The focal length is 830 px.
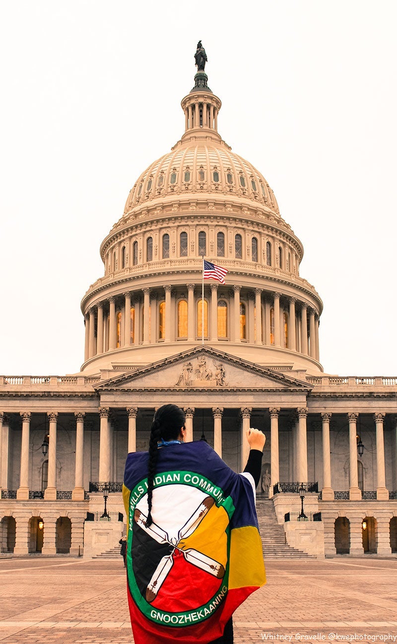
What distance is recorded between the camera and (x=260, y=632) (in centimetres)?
1445

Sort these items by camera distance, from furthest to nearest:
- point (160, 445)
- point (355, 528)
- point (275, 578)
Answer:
point (355, 528) > point (275, 578) > point (160, 445)

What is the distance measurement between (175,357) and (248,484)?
208ft

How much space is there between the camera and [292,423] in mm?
75250

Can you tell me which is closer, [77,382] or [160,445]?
[160,445]

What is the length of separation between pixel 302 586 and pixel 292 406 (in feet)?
149

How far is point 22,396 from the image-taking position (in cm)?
7488

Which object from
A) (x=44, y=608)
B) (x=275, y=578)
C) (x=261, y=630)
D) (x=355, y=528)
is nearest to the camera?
(x=261, y=630)

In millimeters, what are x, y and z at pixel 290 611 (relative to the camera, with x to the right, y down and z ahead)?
(1973, 6196, 17781)

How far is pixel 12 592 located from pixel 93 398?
52.5 m

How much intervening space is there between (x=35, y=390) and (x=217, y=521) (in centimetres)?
6933

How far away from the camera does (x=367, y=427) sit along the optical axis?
256 ft

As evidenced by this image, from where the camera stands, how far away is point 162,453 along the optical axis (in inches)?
295

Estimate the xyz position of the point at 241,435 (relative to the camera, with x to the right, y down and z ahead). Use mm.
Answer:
(3890, 10322, 75188)

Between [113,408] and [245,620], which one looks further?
[113,408]

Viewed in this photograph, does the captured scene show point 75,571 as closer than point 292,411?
Yes

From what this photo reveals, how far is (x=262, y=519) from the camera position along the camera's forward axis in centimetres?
6253

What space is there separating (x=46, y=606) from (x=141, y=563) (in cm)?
1295

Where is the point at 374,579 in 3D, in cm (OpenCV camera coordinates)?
(624, 912, 2941)

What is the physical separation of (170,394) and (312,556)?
2117 cm

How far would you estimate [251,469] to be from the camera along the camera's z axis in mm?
7754

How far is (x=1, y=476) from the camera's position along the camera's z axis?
73250 mm

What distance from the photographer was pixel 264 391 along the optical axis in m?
71.3
